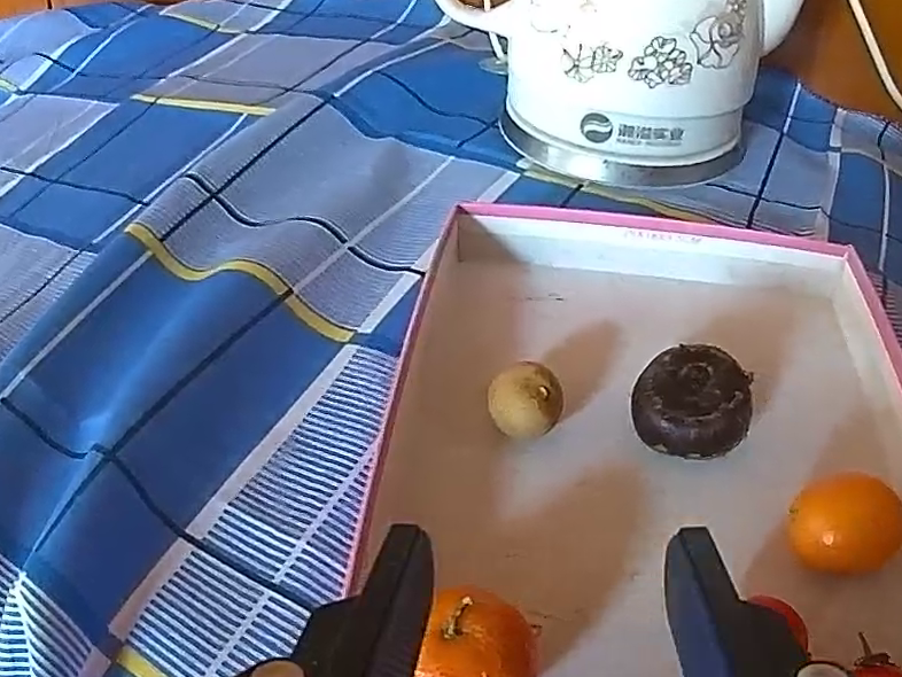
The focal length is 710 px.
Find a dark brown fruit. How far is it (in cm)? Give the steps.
Location: (694, 395)
Edges: (630, 401), (752, 401)
Size in the image = 752 - 630 = 122 px
Actual size ≈ 4.3 cm
Depth = focal length * actual size / size in the image = 710 * 4.3 / 122 = 25.0 cm
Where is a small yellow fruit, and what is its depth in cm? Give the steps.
Location: (528, 395)
Edges: (491, 418), (559, 384)
Size in the image = sqrt((559 - 491)^2 + (418 - 384)^2) = 76 px
Actual size ≈ 2.6 cm
Depth = focal length * actual size / size in the image = 710 * 2.6 / 76 = 24.3 cm
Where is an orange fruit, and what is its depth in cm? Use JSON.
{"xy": [477, 664], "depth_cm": 15.8}
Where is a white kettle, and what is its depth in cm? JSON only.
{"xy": [643, 17], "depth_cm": 32.7}
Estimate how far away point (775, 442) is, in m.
0.258
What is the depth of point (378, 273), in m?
0.319
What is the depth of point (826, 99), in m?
0.508
